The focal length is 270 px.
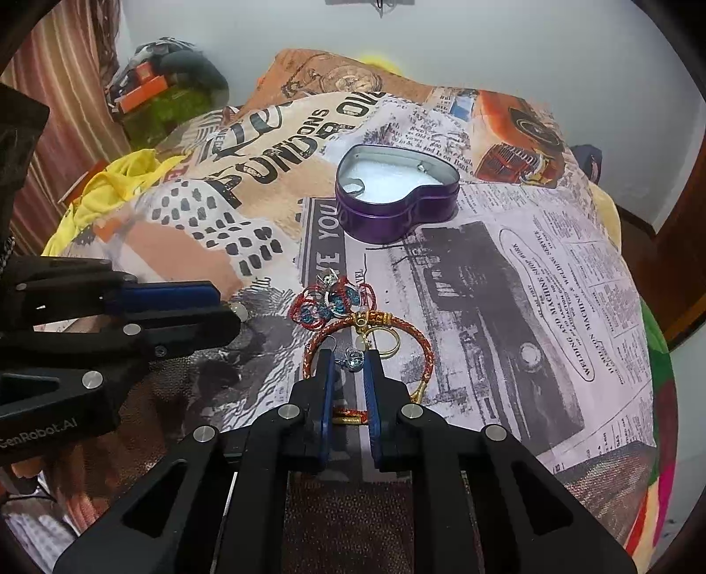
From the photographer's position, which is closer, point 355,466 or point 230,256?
point 355,466

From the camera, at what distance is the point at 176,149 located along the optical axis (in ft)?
2.567

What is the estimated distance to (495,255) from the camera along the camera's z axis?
168 mm

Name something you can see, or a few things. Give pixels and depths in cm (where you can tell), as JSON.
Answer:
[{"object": "blue stone", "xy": [353, 356], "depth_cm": 12.9}, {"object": "gold hoop", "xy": [383, 339]}]

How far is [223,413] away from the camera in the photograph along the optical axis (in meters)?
0.104

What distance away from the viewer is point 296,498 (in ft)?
0.263

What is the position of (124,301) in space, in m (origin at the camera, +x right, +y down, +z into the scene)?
(-0.097, 0.004, 0.092)

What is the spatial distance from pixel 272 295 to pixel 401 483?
0.390 ft

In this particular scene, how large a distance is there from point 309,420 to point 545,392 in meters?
0.113

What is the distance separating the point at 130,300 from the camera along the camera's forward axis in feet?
0.308

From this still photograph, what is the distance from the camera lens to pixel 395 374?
0.400ft

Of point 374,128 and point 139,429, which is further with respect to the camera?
point 374,128

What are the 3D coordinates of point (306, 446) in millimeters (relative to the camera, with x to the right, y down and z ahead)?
(-10, 42, 66)

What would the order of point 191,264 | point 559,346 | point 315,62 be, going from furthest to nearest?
point 315,62, point 191,264, point 559,346

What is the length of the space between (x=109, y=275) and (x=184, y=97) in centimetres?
166.8

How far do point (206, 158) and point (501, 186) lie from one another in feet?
1.130

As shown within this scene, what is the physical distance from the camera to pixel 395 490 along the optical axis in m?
0.084

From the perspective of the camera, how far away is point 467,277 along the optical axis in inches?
6.17
